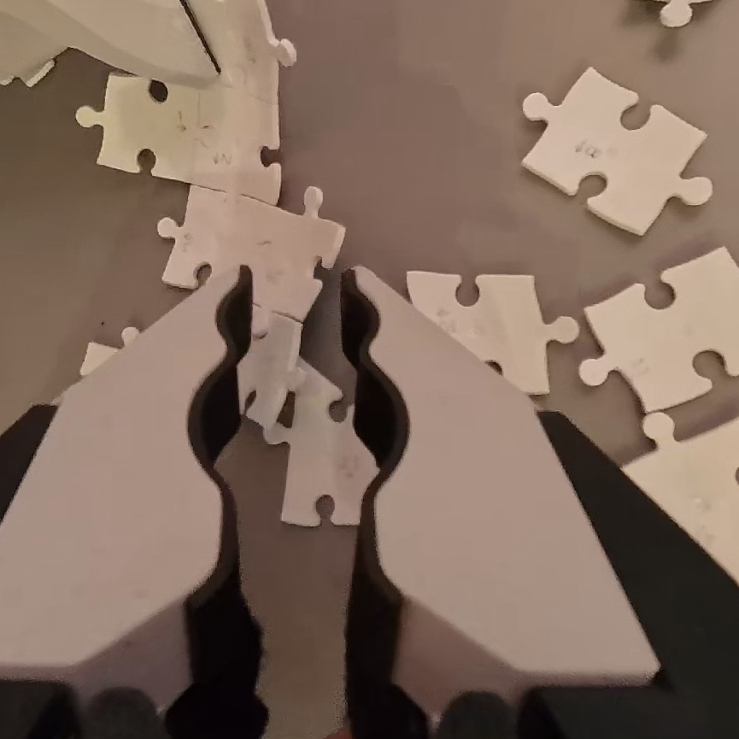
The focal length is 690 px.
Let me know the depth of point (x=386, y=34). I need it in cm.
Its depth is about 17 cm.
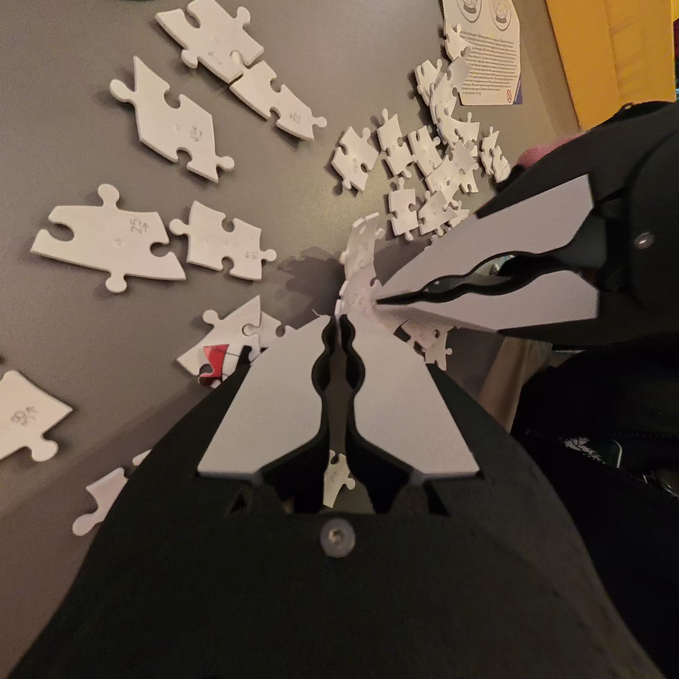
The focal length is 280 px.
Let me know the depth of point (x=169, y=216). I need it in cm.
Its depth is about 11 cm.
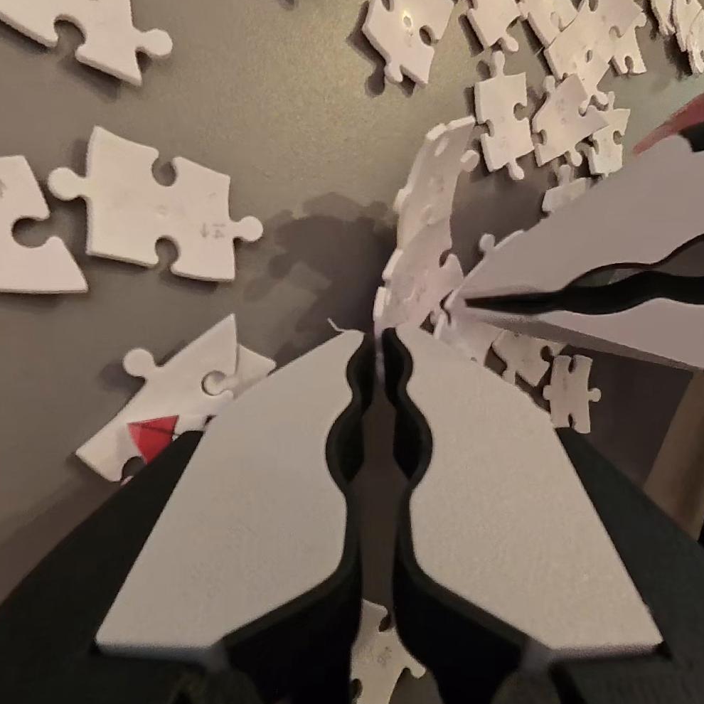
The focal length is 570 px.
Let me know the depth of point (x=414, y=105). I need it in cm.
Its depth is about 17 cm.
